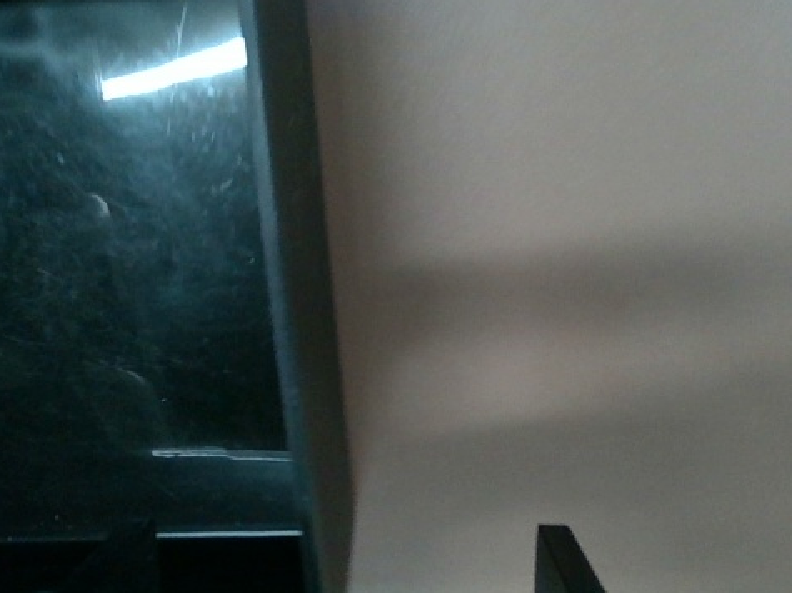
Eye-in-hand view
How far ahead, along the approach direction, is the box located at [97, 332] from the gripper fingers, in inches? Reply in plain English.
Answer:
The approach-axis offset between the TCP and the box located at [97, 332] is 3.7 in.
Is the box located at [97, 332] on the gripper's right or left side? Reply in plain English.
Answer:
With respect to the fingers, the box located at [97, 332] is located on the left.
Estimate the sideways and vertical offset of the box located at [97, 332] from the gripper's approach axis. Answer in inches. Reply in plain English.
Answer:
To center the box located at [97, 332] on the tool axis, the gripper moves 4.1 in to the left and 1.5 in up.
